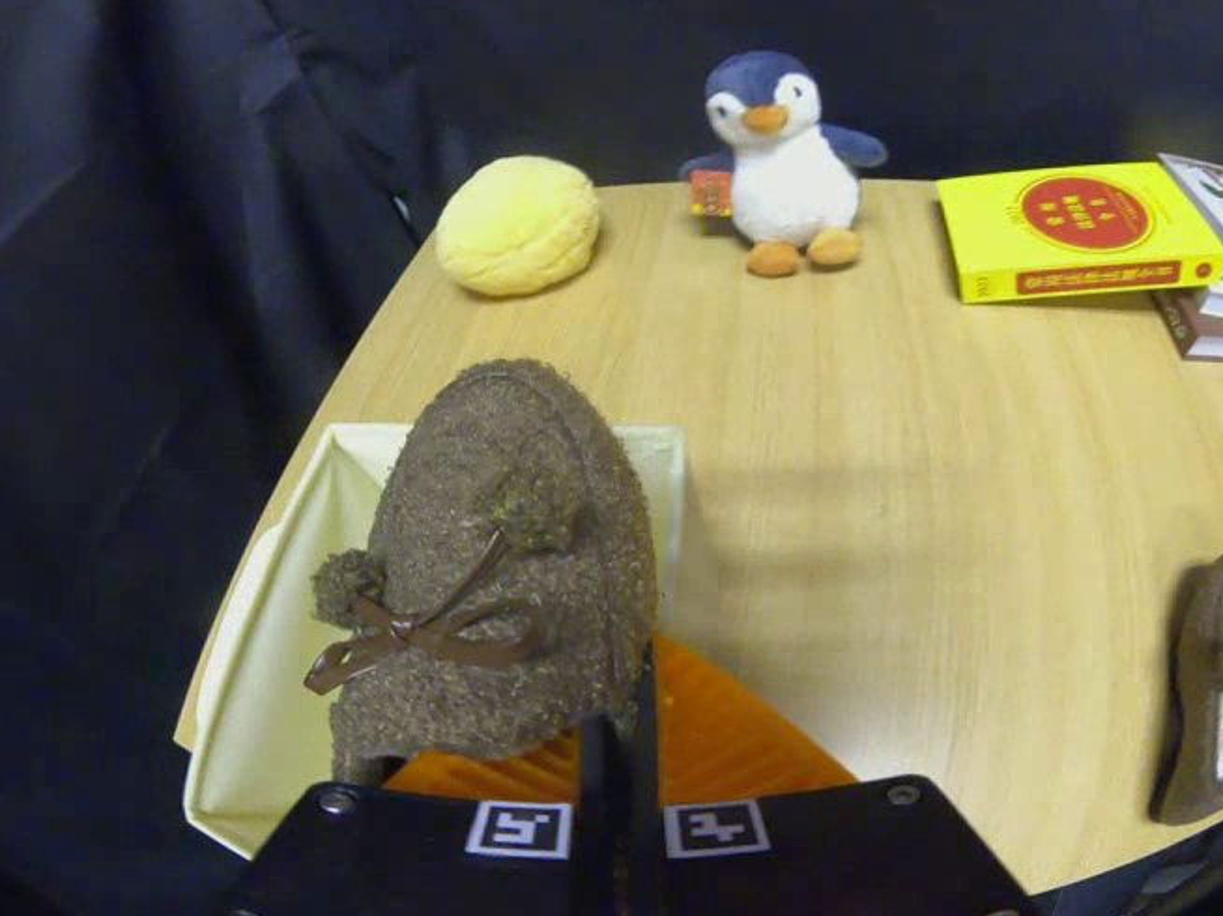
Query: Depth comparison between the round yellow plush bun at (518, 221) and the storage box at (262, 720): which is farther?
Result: The round yellow plush bun.
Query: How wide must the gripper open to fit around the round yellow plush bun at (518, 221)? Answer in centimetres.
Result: 15.5 cm.
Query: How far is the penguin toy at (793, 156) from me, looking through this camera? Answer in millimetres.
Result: 485 mm.
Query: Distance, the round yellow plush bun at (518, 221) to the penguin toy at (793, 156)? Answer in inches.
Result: 10.0 in.
